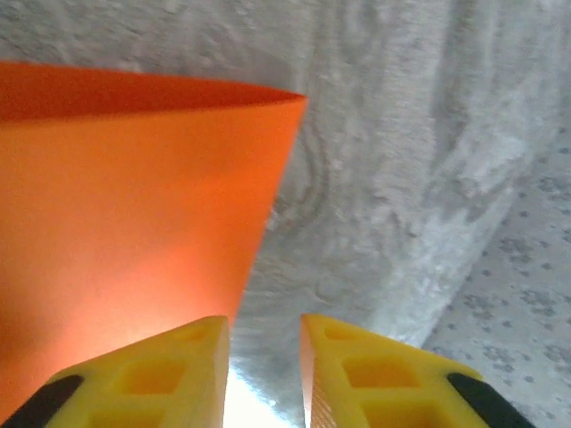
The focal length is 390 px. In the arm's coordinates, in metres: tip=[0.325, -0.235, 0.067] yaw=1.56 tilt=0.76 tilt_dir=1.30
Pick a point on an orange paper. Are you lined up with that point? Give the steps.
Orange paper: pixel (116, 191)
Spot straight below the gripper: (163, 242)
Gap right in the picture ≈ -0.010 m
Gap up in the picture ≈ 0.025 m
Picture right, in the arm's axes = (cos(yaw), sin(yaw)) = (cos(1.56), sin(1.56)) = (0.011, 1.000)
Picture up, in the arm's axes = (-sin(yaw), cos(yaw)) = (-1.000, 0.011)
Move = gap right × picture right + gap up × picture up = -0.010 × (0.011, 1.000) + 0.025 × (-1.000, 0.011) = (-0.025, -0.010) m
Target = tip + move = (0.325, -0.235) + (-0.025, -0.010) = (0.300, -0.245) m
Length of the move = √((-0.025)² + (-0.010)²) = 0.027 m
Lined up (within 0.02 m)? 0.027 ≥ 0.02, so no
